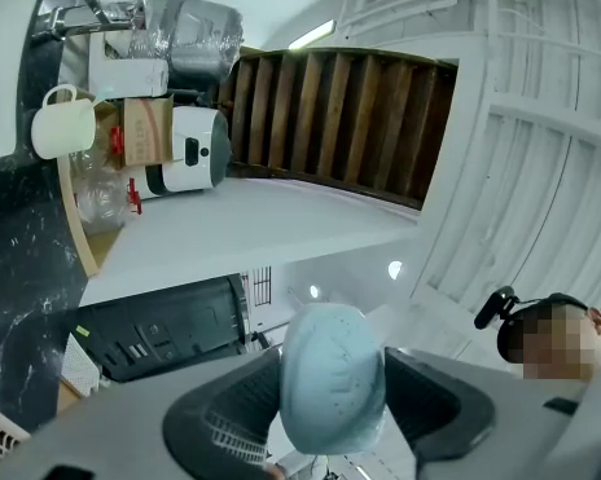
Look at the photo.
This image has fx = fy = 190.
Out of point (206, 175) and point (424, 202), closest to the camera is point (206, 175).
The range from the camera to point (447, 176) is 115 centimeters.
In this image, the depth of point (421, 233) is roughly 138 centimeters.
